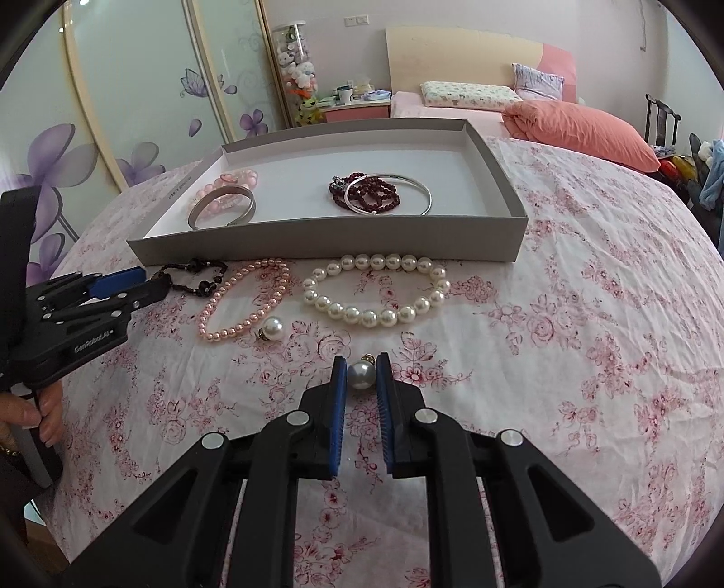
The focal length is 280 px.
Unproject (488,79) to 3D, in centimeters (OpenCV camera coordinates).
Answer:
(91.5, -154.0, 140.6)

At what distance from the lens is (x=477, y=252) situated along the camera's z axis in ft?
0.511

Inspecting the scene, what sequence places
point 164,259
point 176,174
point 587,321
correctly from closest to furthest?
point 587,321
point 164,259
point 176,174

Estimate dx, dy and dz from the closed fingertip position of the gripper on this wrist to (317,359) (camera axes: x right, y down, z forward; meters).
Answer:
(-0.023, -0.004, 0.006)

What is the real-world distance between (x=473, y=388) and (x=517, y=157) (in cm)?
28.0

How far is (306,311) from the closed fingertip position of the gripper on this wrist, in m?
0.049

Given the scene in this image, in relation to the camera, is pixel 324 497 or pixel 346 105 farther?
pixel 346 105

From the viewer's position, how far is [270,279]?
17.6 cm

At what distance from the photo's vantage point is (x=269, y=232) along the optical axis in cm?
16.3

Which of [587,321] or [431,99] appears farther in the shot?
[431,99]

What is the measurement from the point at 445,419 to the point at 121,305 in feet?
0.611

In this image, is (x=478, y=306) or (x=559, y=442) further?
(x=478, y=306)

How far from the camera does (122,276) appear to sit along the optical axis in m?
0.167

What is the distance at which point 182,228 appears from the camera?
24.2cm

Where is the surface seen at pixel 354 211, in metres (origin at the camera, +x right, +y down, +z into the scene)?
(-0.006, -0.061, 0.201)

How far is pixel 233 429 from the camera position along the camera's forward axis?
0.114 m

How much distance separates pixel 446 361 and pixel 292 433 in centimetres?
8.2

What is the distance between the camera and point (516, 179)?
0.739 feet

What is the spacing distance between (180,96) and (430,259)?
1.480 metres

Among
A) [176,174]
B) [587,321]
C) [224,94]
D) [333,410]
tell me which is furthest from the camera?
[224,94]

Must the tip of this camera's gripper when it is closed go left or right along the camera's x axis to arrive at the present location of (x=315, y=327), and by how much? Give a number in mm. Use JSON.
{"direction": "left", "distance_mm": 26}

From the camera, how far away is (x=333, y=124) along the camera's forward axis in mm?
288

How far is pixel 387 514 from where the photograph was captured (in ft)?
0.278

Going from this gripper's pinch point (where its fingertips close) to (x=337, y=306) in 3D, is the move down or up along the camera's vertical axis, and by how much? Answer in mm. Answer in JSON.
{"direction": "up", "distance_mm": 30}

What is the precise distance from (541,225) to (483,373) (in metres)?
0.136

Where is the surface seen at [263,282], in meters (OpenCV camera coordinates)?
(-0.064, -0.007, 0.175)

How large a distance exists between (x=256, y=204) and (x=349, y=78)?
208.0 cm
